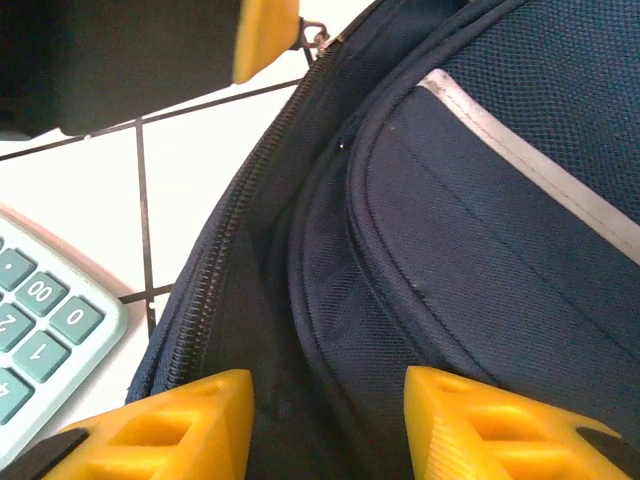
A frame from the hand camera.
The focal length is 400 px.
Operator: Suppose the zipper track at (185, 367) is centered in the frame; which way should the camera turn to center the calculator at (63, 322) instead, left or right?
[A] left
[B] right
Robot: A
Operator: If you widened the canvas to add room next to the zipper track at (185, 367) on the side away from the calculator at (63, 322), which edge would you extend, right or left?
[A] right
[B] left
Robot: A
